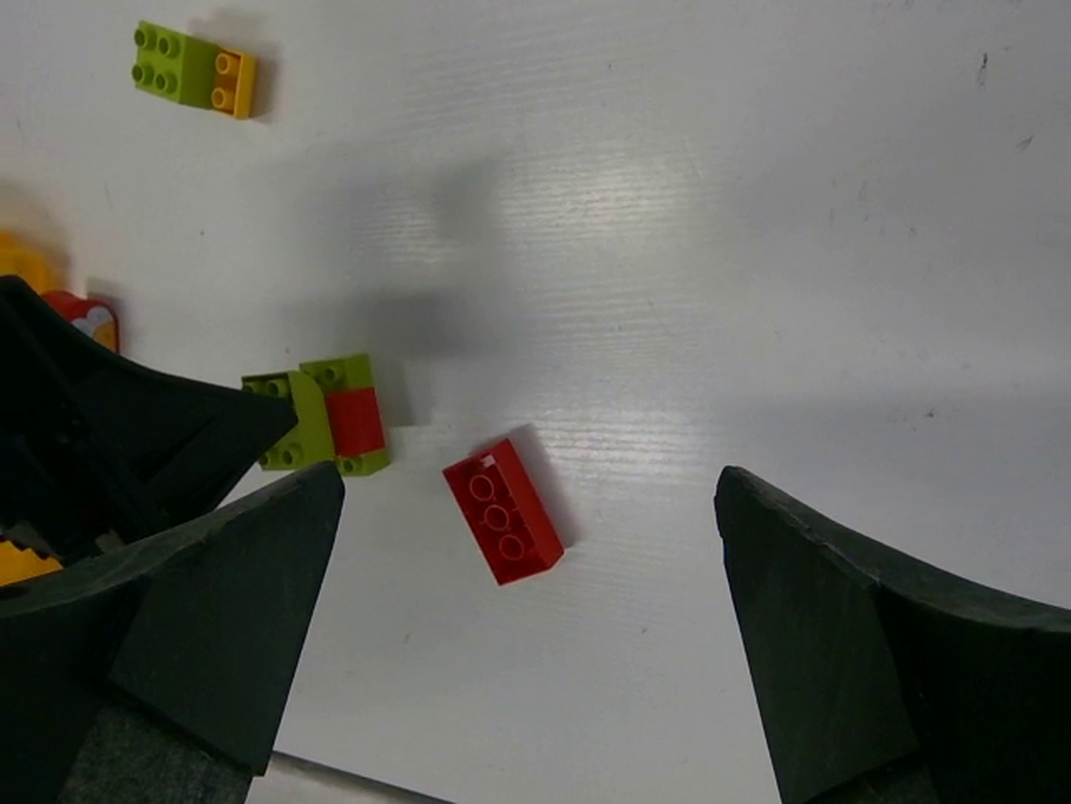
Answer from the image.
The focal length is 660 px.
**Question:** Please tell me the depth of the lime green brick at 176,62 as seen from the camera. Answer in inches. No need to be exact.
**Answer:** 12in.

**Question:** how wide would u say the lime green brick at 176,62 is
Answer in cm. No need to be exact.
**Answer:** 4cm.

